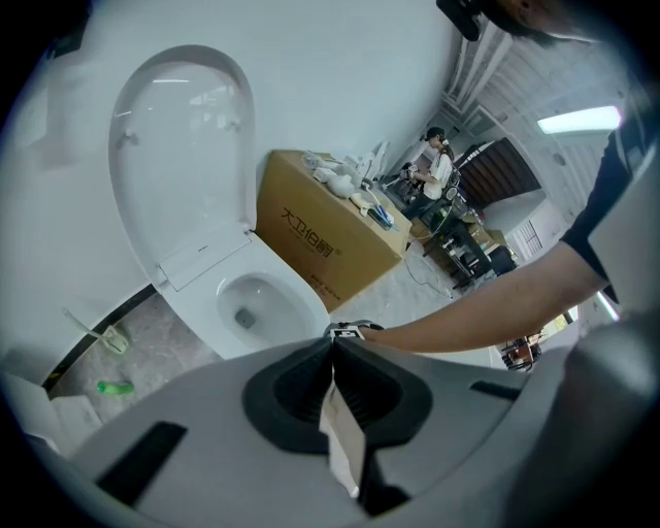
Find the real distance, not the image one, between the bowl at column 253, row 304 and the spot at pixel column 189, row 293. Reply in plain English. Going straight from the bowl at column 253, row 304 to the spot at pixel column 189, row 293 covers 32.2 cm.
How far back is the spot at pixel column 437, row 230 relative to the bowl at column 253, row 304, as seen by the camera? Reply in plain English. The distance from the camera to the spot at pixel column 437, row 230 minus the distance to the bowl at column 253, row 304 comes out to 195.4 cm.
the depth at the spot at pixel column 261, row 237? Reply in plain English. The spot at pixel column 261, row 237 has a depth from the camera of 94.4 cm.
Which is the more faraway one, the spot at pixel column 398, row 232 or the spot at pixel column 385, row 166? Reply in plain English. Looking at the spot at pixel column 398, row 232 and the spot at pixel column 385, row 166, the one further back is the spot at pixel column 385, row 166.
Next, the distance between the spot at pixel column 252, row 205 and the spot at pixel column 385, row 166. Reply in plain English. From the spot at pixel column 252, row 205 to the spot at pixel column 385, row 166 it is 227.5 cm.
